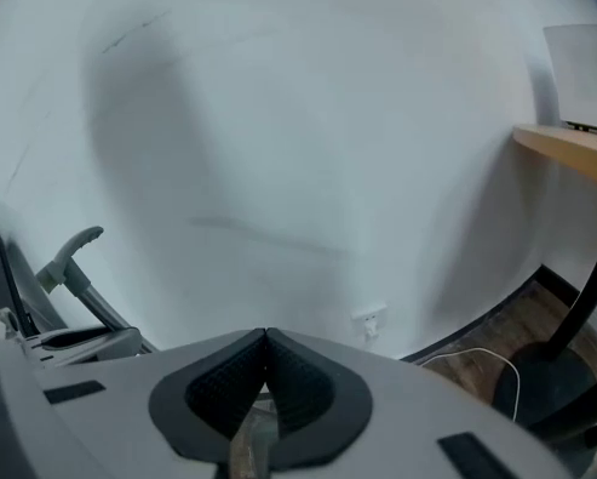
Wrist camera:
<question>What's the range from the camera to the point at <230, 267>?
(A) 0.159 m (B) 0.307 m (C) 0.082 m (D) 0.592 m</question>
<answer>B</answer>
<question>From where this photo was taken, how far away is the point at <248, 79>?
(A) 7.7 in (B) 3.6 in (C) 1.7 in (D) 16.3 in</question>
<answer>A</answer>
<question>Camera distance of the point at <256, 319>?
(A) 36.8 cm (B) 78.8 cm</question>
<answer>A</answer>
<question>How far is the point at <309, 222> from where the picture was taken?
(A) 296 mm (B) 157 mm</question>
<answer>A</answer>
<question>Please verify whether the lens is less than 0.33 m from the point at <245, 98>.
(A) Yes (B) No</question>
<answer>A</answer>
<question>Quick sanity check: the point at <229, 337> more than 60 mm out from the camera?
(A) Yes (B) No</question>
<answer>A</answer>
